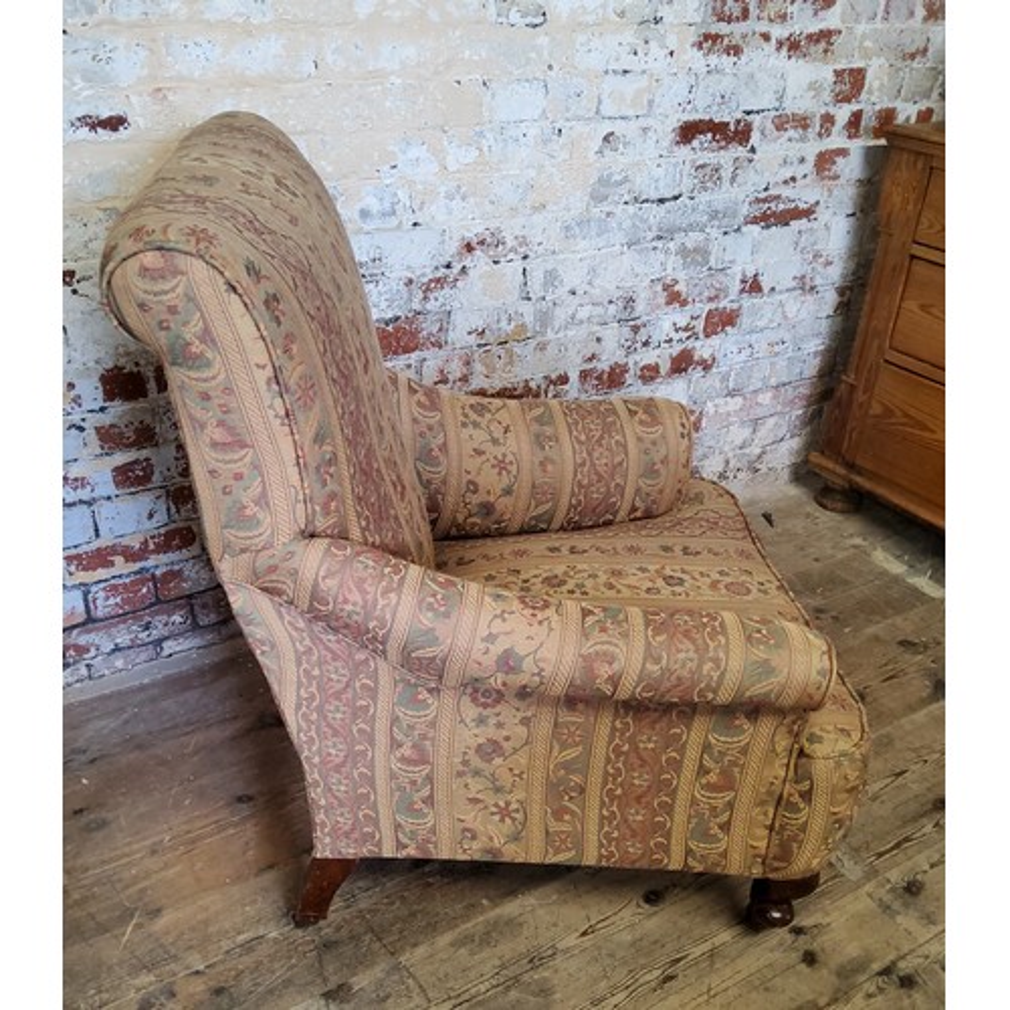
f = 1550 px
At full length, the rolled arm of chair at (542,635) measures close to 0.71 m.
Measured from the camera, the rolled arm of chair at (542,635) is 1.81 m away.
